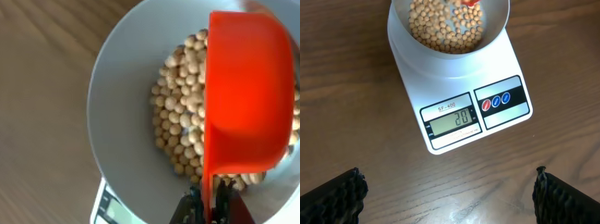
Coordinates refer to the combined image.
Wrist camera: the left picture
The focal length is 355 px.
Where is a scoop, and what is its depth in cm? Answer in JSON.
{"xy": [250, 97], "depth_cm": 9.9}
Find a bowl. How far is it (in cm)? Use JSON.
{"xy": [117, 87], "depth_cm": 20.0}
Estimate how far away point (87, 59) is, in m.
0.303
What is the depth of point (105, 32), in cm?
29.4
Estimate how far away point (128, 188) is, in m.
0.185
